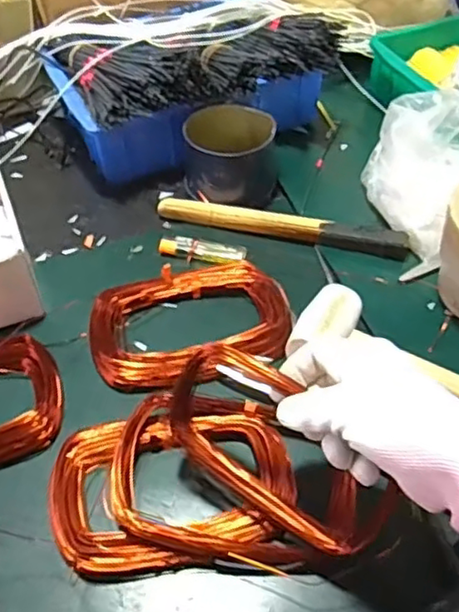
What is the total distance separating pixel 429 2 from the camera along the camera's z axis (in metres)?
0.875

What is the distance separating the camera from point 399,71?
78.4cm

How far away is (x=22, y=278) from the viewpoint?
55.6cm

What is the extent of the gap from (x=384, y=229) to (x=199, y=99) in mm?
237

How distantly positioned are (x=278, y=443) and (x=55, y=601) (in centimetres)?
19.3

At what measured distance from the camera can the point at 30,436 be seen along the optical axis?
49.5cm

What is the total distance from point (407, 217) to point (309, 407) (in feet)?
1.031

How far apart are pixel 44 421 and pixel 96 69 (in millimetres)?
400

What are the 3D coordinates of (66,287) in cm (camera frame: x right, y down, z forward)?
(-16.2, -1.9, 62.4)

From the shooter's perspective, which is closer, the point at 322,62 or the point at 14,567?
the point at 14,567

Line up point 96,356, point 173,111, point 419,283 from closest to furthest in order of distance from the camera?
point 96,356, point 419,283, point 173,111

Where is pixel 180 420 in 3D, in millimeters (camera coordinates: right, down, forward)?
(-35, 81, 448)

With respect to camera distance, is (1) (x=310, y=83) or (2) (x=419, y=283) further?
(1) (x=310, y=83)

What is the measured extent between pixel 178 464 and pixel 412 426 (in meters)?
0.216

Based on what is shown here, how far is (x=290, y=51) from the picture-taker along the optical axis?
682 mm

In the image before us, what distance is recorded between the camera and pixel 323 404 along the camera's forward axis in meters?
0.371

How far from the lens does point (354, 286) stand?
61.2 cm

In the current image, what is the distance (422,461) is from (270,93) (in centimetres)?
52.5

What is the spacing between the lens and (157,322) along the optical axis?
599 millimetres

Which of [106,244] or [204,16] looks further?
[204,16]

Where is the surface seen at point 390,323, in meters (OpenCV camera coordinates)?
(0.148, 0.016, 0.581)

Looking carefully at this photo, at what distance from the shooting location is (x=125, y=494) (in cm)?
46.0

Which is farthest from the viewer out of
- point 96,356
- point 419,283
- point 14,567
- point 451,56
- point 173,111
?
point 451,56
